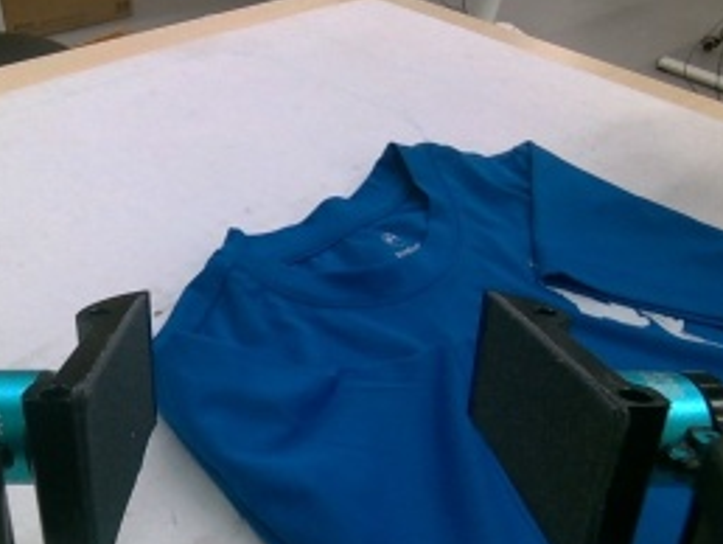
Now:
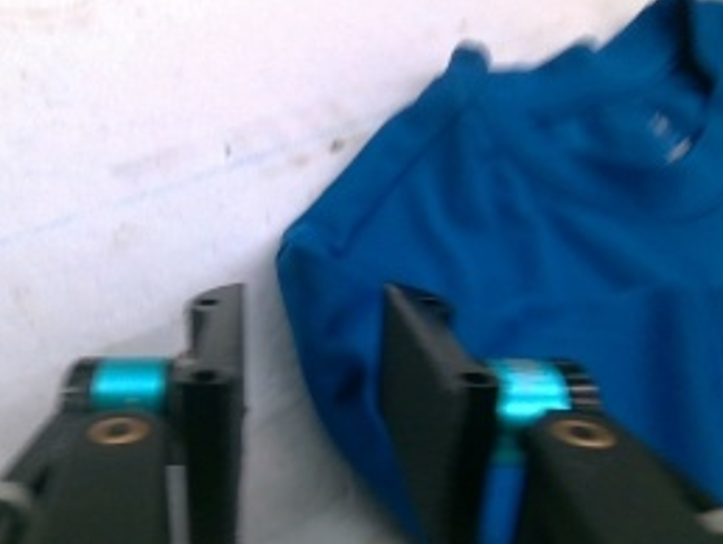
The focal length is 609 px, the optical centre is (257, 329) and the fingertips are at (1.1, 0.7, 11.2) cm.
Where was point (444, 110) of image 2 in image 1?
[219, 273]
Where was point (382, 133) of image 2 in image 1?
[182, 298]
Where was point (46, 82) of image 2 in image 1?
out of view
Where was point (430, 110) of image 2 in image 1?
[209, 276]
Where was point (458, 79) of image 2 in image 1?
[226, 252]
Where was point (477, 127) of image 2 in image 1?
[242, 278]
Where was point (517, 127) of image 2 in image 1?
[274, 270]
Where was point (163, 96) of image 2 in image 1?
[40, 312]
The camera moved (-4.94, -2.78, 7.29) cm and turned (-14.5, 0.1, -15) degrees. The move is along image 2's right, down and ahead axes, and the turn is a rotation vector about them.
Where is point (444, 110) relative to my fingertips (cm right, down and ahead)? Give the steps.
In image 1: (219, 273)
Lens distortion: small
Corrected for the turn = (219, 273) rotated by (14.5, -0.1, 15) degrees = (253, 103)
Disparity in x = 253 - 444 = -191 px
Pixels from centre = 253 - 257 = -4 px
Depth = (focal length * move right - pixels from centre * move ahead) / disparity = (609 * (-4.94) - (-4) * 7.29) / (-191) = (-3008.46 - (-29.16)) / (-191) = -2979.3 / (-191) = 15.6 cm
Right of the camera = (x - centre x) * depth / focal length = (444 - 257) * 15.6 / 609 = 4.8 cm
Down from the camera = (y - centre y) * depth / focal length = (110 - 329) * 15.6 / 609 = -5.6 cm
Offset = (right, down, depth) - fingertips = (4.8, -5.6, 15.6) - (1.1, 0.7, 11.2) = (3.7, -6.3, 4.4) cm
Between the fingers? no
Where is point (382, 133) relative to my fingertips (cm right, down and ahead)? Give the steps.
In image 1: (182, 298)
Lens distortion: small
Corrected for the turn = (182, 298) rotated by (14.5, -0.1, 15) degrees = (209, 120)
Disparity in x = 209 - 382 = -173 px
Pixels from centre = 209 - 257 = -48 px
Depth = (focal length * move right - pixels from centre * move ahead) / disparity = (609 * (-4.94) - (-48) * 7.29) / (-173) = (-3008.46 - (-349.92)) / (-173) = -2658.54 / (-173) = 15.4 cm
Right of the camera = (x - centre x) * depth / focal length = (382 - 257) * 15.4 / 609 = 3.2 cm
Down from the camera = (y - centre y) * depth / focal length = (133 - 329) * 15.4 / 609 = -5.0 cm
Offset = (right, down, depth) - fingertips = (3.2, -5.0, 15.4) - (1.1, 0.7, 11.2) = (2.1, -5.7, 4.2) cm
Between the fingers? no
